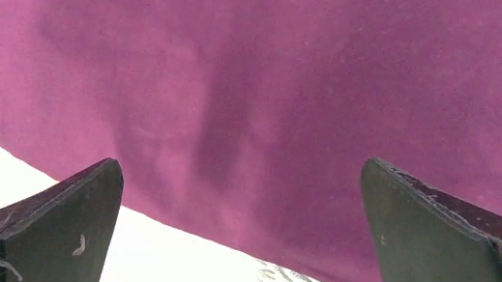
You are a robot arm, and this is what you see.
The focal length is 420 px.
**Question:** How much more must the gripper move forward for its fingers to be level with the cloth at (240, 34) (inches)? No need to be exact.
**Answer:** 5 in.

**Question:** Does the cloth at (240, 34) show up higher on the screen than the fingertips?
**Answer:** Yes.

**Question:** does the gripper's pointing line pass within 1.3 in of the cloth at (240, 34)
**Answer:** No.

